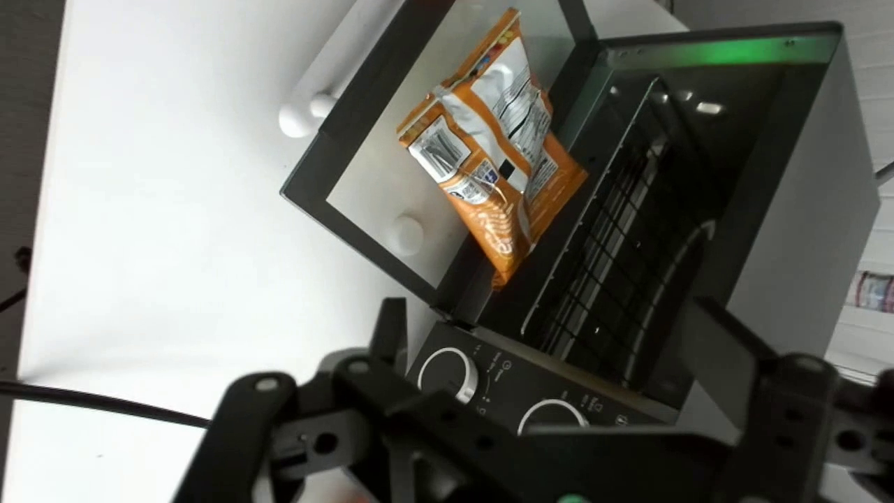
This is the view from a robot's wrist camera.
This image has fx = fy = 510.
[request] In a Cartesian frame with y pointing up over the image, would subtracting the y of the packet at x=476, y=135 from the y of the knob at x=448, y=372 give a positive or negative number?
[reply] negative
[request] After turning the picture upside down, would the knob at x=448, y=372 end up nearer the bottom edge than the barcode at x=438, y=149?
[reply] no
